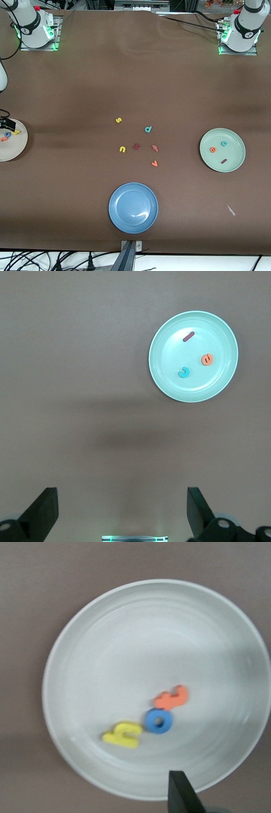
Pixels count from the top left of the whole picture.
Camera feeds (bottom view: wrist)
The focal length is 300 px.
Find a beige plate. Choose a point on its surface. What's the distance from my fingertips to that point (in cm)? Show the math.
Where the fingertips would meet: at (83, 777), depth ≈ 16.4 cm
Beige plate: at (148, 644), depth ≈ 27.1 cm
Ahead = object depth - fingertip depth = 27.1 - 16.4 = 10.7 cm
Right of the fingertips ≈ 5.1 cm
Down from the fingertips ≈ -8.1 cm
Straight-line distance = √(ahead² + right² + down²) = √(10.7² + 5.1² + (-8.1)²) = 14.4 cm
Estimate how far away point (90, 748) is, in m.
0.286
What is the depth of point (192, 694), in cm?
27.9
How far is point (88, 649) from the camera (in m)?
0.269
